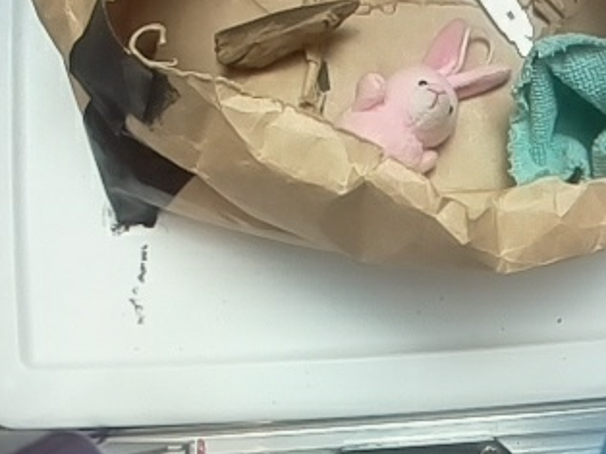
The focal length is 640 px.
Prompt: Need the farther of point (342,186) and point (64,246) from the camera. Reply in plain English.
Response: Point (64,246).

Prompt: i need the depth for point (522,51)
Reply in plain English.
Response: It's 29.1 cm away.

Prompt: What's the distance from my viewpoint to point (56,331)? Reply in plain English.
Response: Roughly 29.3 cm.

